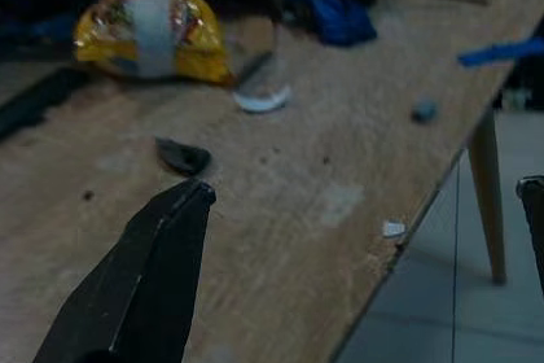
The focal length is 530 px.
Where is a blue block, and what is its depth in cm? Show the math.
Pixel: (340, 21)
Edge pixels: (313, 29), (367, 8)
Size in pixels = sqrt((367 - 313)^2 + (29 - 8)^2) = 58 px
Real size: about 4.8 cm
Depth = focal length * real size / size in pixels = 530 * 4.8 / 58 = 43.9 cm
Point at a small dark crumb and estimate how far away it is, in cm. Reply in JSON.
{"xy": [183, 157], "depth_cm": 31.3}
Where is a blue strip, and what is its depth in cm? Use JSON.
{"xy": [503, 52], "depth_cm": 40.0}
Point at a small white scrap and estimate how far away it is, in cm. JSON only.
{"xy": [260, 96], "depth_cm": 37.6}
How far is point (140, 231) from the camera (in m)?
0.084
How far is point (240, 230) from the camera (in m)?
0.275
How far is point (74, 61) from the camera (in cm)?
42.3
